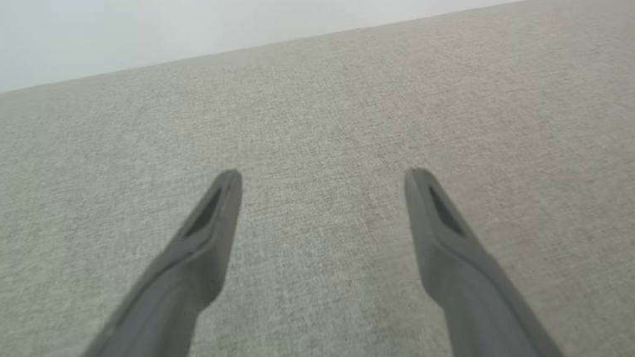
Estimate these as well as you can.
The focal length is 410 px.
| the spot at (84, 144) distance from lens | 9.3 in |
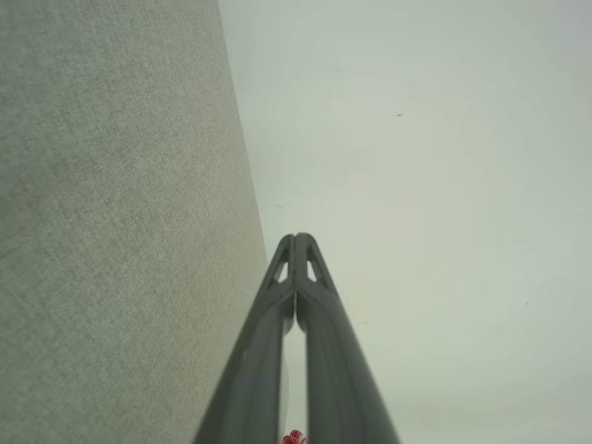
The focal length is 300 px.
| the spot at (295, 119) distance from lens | 20.3 in |
